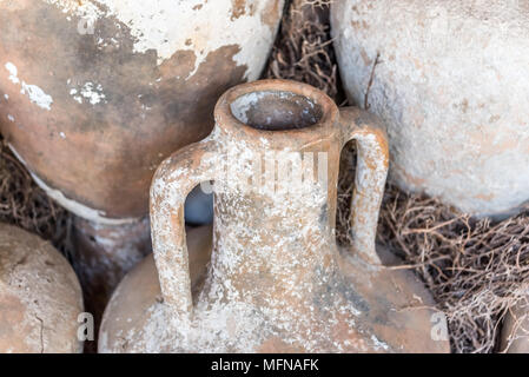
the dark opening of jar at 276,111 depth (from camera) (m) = 0.88
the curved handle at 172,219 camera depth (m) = 0.85
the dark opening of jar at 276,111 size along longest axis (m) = 0.09
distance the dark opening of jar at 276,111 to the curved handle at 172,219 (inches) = 6
